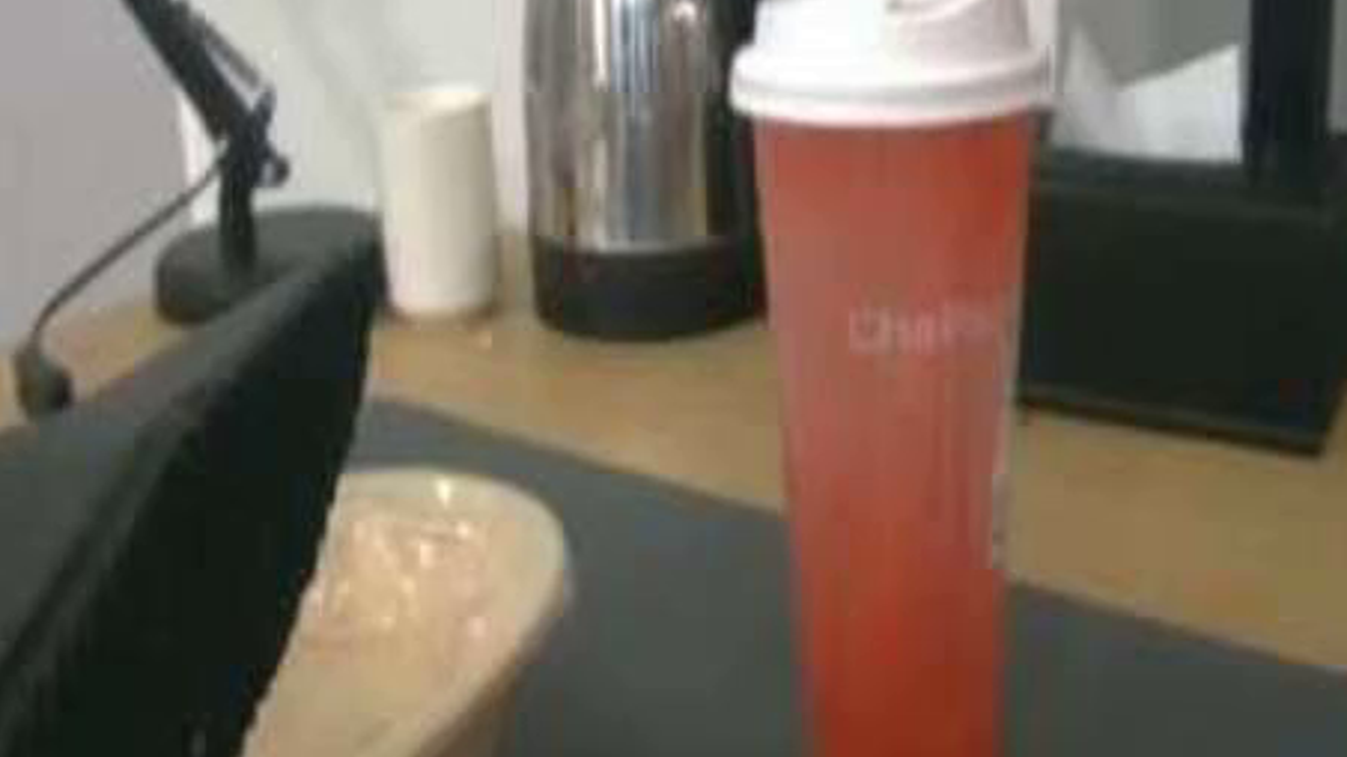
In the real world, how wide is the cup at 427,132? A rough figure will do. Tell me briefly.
It measures about 6 cm.
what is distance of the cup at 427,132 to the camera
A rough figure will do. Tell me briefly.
Approximately 84 cm.
